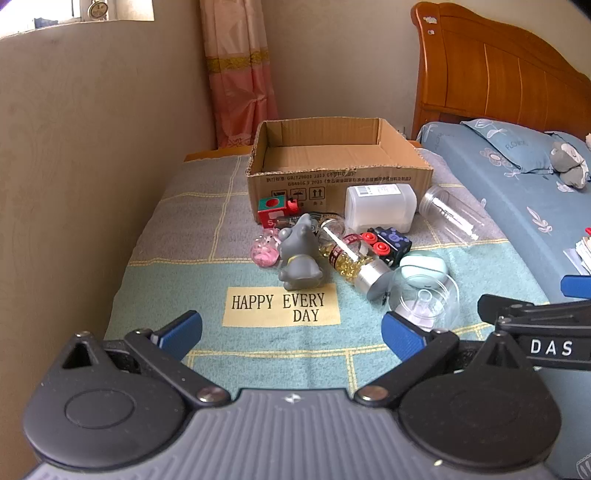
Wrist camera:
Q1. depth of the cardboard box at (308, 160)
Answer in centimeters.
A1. about 49 cm

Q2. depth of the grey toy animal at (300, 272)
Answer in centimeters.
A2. about 27 cm

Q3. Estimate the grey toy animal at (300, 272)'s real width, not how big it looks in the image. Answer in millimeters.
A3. about 41 mm

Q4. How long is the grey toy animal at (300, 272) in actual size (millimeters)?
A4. about 65 mm

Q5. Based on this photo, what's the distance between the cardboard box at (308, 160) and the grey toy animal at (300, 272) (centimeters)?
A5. about 28 cm

